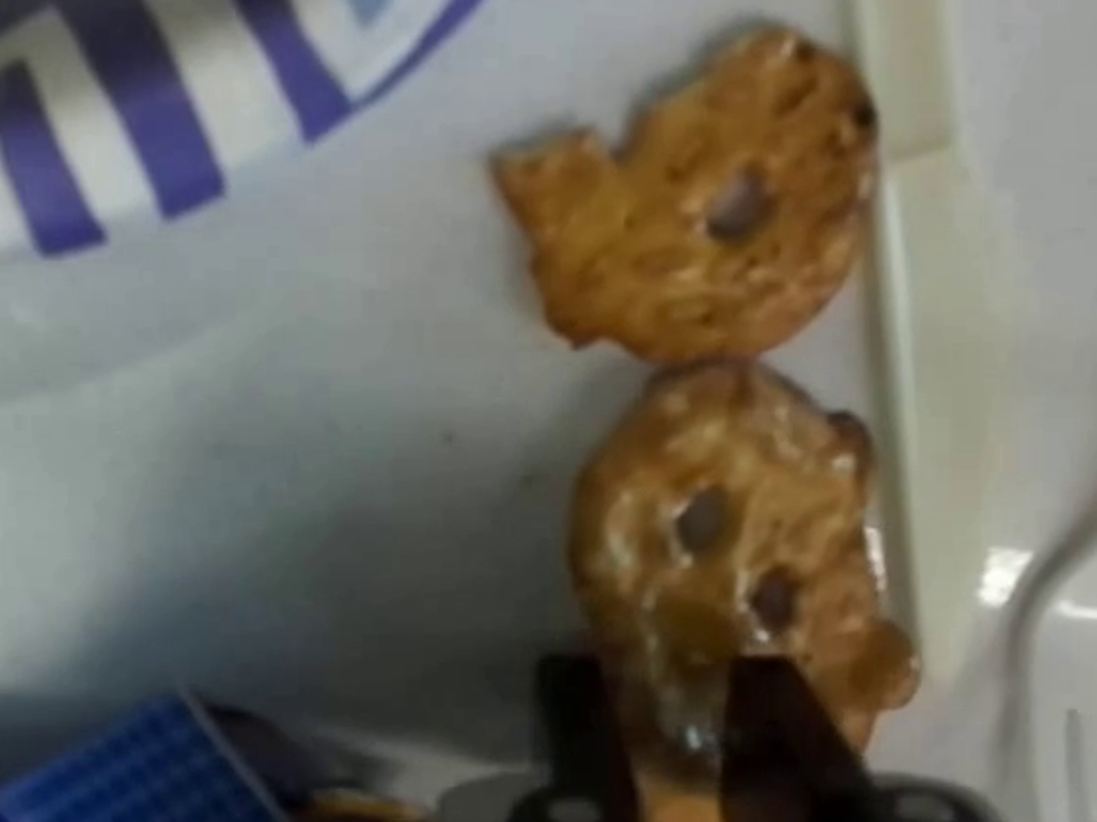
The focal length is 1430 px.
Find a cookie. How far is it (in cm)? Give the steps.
Location: (698, 232)
Edges: (543, 298), (878, 132)
Size in pixels = sqrt((878 - 543)**2 + (298 - 132)**2) = 374 px
Physical size ~ 4.2 cm
Depth = focal length * physical size / size in pixels = 1430 * 4.2 / 374 = 16.1 cm
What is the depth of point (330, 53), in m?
0.12
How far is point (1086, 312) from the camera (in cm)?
17.6
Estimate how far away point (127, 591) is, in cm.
16.7
